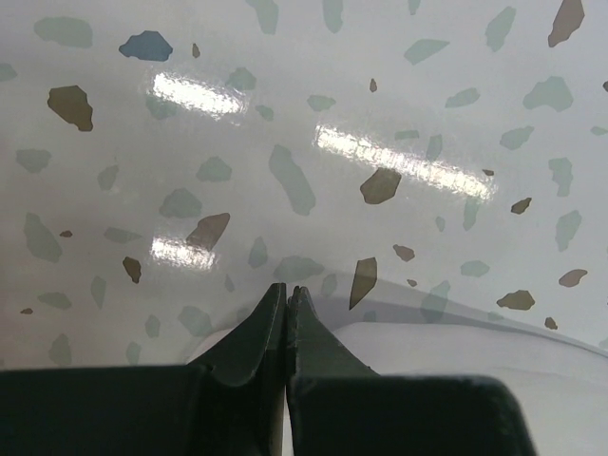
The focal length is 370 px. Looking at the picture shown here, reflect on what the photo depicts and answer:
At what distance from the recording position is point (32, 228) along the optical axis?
0.16 m

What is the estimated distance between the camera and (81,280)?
0.537ft

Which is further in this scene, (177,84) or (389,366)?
(389,366)

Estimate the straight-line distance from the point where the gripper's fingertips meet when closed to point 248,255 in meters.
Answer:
0.03

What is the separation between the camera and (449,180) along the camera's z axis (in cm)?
16.4

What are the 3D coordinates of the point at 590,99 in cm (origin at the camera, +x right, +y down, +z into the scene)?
(12.2, -5.8, 16.0)

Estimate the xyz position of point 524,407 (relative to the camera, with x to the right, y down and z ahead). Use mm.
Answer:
(115, 94, 197)

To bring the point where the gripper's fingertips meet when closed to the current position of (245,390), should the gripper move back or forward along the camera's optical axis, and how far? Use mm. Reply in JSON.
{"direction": "back", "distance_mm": 105}

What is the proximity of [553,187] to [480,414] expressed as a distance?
171mm

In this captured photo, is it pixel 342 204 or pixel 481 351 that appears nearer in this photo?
pixel 342 204

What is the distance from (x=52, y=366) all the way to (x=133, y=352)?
0.04 metres

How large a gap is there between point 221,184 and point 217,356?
0.09 metres

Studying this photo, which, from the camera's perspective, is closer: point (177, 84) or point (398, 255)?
point (177, 84)

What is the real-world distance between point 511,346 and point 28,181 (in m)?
0.24

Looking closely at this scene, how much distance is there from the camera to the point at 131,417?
3.1 cm

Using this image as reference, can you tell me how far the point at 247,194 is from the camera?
0.524 feet

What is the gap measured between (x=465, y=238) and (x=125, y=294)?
6.20 inches

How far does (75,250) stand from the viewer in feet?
0.53

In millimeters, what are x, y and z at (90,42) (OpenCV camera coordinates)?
(-85, -73, 142)

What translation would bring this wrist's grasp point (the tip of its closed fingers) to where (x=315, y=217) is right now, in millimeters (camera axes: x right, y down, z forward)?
(11, -31, 16)

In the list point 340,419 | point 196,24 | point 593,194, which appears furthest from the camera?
point 593,194

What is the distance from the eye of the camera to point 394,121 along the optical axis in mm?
156

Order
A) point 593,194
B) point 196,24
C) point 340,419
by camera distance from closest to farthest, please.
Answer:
point 340,419
point 196,24
point 593,194

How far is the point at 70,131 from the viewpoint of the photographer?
5.85 inches

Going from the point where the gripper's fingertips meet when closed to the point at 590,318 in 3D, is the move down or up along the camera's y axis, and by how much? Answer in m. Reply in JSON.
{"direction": "down", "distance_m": 0.020}

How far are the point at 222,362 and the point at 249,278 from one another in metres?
0.10

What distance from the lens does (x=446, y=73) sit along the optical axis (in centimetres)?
15.3
